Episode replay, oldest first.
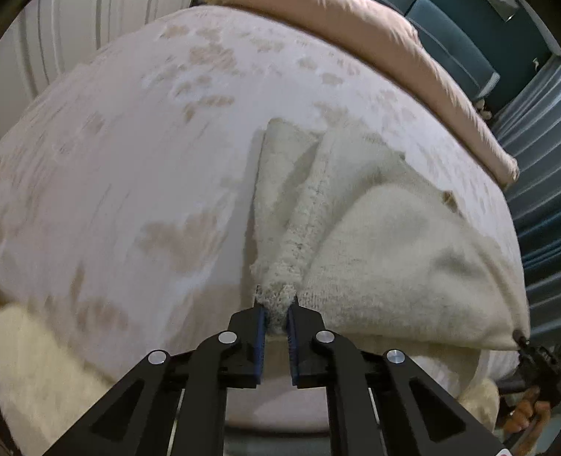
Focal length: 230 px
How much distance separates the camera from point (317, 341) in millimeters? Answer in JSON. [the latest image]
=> {"estimate_mm": 72}
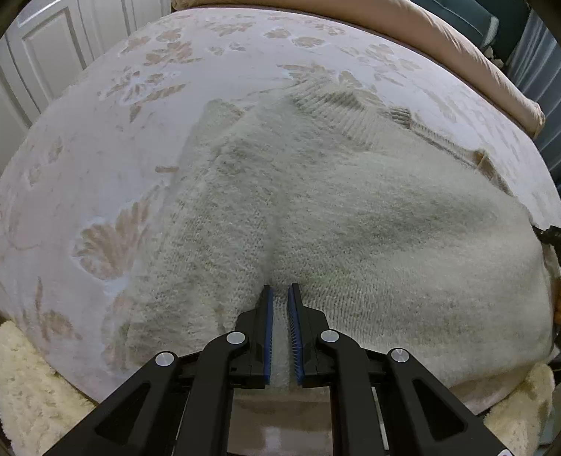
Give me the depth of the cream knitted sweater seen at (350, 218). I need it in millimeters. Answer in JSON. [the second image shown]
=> {"estimate_mm": 133}
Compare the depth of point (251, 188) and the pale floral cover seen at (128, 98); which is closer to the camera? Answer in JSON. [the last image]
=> {"estimate": "point (251, 188)"}
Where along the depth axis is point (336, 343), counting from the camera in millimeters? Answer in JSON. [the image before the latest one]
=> {"estimate_mm": 71}
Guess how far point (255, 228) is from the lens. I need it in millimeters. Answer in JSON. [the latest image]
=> {"estimate_mm": 125}
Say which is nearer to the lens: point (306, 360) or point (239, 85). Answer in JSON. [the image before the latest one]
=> {"estimate": "point (306, 360)"}
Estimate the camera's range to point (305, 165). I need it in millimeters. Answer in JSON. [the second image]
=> {"estimate_mm": 149}
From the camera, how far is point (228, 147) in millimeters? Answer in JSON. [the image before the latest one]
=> {"estimate_mm": 217}
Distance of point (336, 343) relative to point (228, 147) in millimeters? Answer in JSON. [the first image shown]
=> {"estimate_mm": 204}
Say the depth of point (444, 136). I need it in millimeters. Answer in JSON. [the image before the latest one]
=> {"estimate_mm": 588}
